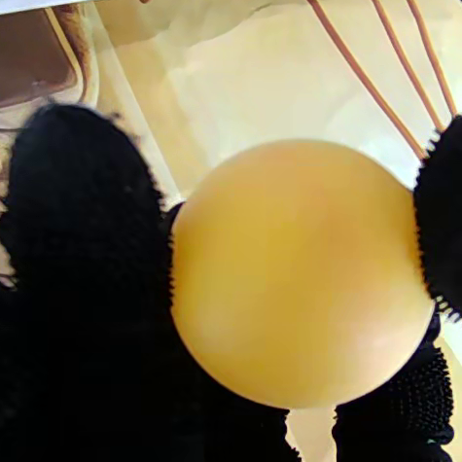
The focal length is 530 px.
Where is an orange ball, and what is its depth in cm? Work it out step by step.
Pixel: (302, 306)
Edge pixels: (270, 144), (321, 406)
Apparent size = √((321 - 270)² + (406 - 144)²) = 267 px
Actual size ≈ 4.8 cm
Depth = focal length × actual size / apparent size = 530 × 4.8 / 267 = 9.5 cm
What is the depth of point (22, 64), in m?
0.467
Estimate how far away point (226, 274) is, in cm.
8.9
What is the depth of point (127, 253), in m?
0.080
